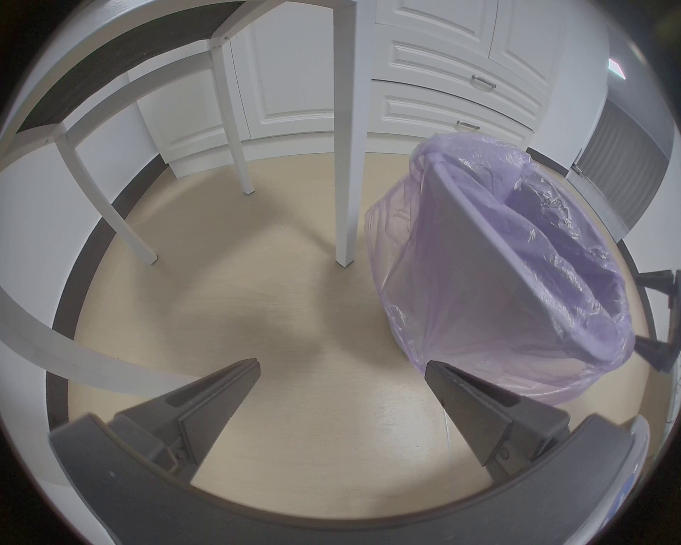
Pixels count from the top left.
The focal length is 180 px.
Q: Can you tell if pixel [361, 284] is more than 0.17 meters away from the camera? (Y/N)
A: Y
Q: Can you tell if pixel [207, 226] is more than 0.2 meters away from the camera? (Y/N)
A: Y
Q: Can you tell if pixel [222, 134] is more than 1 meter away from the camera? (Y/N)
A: N
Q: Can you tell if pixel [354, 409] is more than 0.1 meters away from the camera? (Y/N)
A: Y
